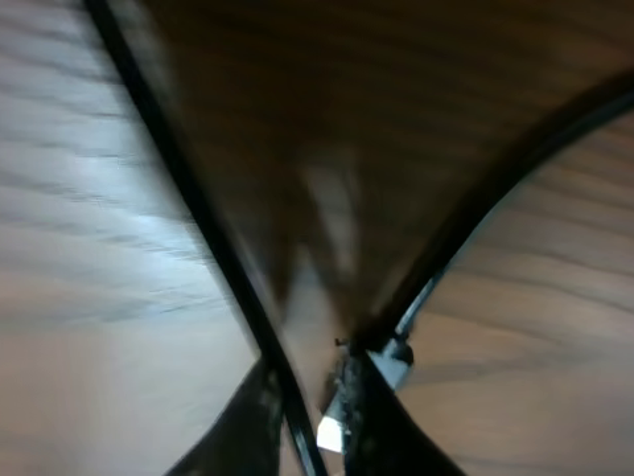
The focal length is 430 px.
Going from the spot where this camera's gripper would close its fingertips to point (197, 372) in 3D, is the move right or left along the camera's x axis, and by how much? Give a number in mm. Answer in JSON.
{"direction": "left", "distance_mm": 28}

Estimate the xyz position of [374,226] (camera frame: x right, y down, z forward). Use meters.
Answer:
(0.012, -0.002, 0.089)

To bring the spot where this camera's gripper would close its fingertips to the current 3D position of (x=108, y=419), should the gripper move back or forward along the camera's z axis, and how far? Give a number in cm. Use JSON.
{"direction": "forward", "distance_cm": 2.4}

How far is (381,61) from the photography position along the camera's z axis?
70 millimetres

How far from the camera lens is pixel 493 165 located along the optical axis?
0.084m

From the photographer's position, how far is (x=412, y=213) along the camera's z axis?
88 millimetres

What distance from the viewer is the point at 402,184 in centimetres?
8.4

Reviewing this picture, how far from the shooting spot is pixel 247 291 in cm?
9.6

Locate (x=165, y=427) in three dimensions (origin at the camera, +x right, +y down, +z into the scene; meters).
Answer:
(-0.044, 0.056, 0.124)

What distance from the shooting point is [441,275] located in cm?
9.9

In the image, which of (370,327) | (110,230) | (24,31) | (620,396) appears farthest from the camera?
(620,396)

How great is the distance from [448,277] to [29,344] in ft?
0.326

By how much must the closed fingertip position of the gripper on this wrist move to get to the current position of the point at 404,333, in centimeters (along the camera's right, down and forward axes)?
(2.5, -1.0, 1.3)

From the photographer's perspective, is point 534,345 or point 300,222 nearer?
point 300,222

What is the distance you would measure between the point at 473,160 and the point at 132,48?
6.2cm

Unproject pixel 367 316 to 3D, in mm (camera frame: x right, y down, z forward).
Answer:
(12, 19, 105)

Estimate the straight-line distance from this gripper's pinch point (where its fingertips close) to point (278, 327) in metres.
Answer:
0.017

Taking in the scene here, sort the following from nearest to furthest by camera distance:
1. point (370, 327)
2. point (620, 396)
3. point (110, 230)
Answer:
point (110, 230) < point (370, 327) < point (620, 396)

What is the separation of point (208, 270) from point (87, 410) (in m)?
0.062

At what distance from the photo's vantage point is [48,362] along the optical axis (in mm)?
103

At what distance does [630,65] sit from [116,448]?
0.158m

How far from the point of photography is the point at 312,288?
0.098 metres

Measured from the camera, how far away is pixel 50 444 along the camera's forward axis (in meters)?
0.124

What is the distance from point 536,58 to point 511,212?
1.23 inches

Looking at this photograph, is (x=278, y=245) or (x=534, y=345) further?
(x=534, y=345)

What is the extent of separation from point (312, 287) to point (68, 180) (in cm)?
5.3
